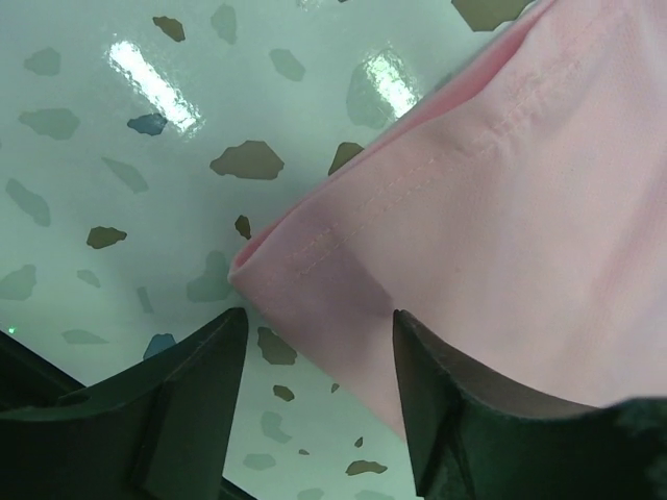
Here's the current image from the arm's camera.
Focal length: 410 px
is the point at column 340, row 403 more distant from the lens than the point at column 442, row 145
Yes.
Measure the straight-line distance from the point at column 340, row 403 to the point at column 512, row 175. Measure in metres. Leave out the unit.
0.114
What's the distance to the point at column 603, row 155 from the camera position in metres? Leave out the unit.
0.145
Tell me if the point at column 512, row 175 is nearer to the camera than 0.3 m.
Yes.
Estimate how far from the lens the point at column 394, row 349 is. Measure in metres. Leave out the unit.
0.143
distance from camera to the point at column 23, row 349 in metres? Leave out the unit.
0.144
How far from the camera would you say the point at column 425, row 207 is in metres? Leave out the unit.
0.143
